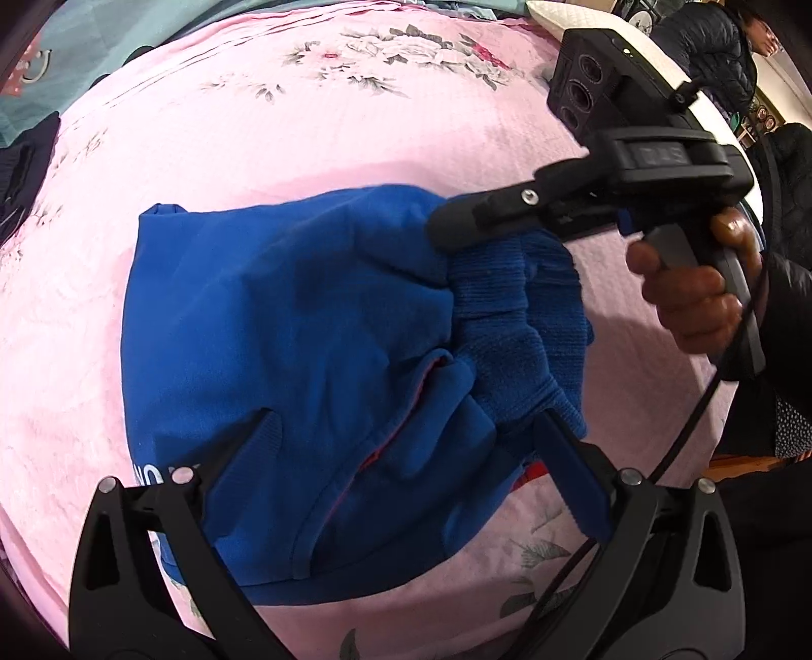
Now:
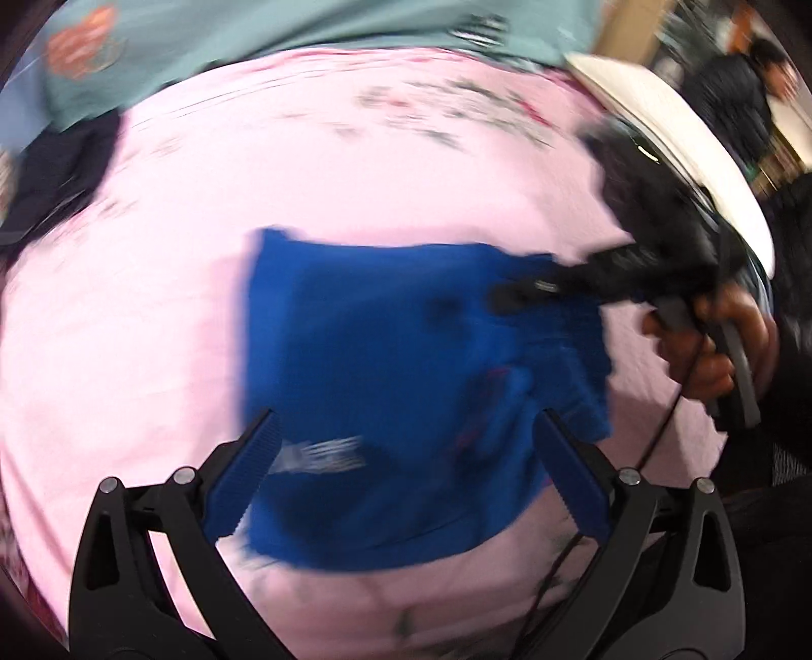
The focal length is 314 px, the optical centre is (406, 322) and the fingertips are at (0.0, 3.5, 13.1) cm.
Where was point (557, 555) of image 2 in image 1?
[529, 570]
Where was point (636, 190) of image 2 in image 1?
[610, 89]
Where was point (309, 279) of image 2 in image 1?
[188, 256]
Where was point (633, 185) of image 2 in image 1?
[605, 84]
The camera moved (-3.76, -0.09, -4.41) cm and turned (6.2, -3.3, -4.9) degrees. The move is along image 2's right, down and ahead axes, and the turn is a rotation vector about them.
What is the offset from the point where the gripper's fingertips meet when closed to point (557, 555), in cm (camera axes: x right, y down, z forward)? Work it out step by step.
In image 1: (529, 570)
Lens distortion: large, but it has little effect on this depth
Without the rotation = (529, 570) rotated by (-6.2, 3.3, 4.9) degrees = (538, 650)
Disparity in y = 650 - 555 = 95 px
Pixels from centre = 650 - 322 = 328 px
Depth = (focal length * move down - pixels from centre * move ahead) / disparity = (314 * (-0.09) - 328 * (-4.41)) / 95 = (-28.26 - (-1446.48)) / 95 = 1418.22 / 95 = 14.9 cm
Right of the camera: about 10.2 cm
Down from the camera: about 15.7 cm
Offset = (right, down, depth) - fingertips = (10.2, 15.7, 14.9) - (0.0, 3.5, 13.1) = (10.2, 12.2, 1.8) cm
Between the fingers? no
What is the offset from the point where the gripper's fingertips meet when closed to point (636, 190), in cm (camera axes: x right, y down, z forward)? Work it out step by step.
In image 1: (610, 89)
Lens distortion: too large to triangulate
Depth by eye: about 13.8 cm
Right of the camera: about 13.9 cm
Down from the camera: about -8.0 cm
Offset = (right, down, depth) - fingertips = (13.9, -8.0, 13.8) - (0.0, 3.5, 13.1) = (13.9, -11.5, 0.7) cm
Between the fingers? no
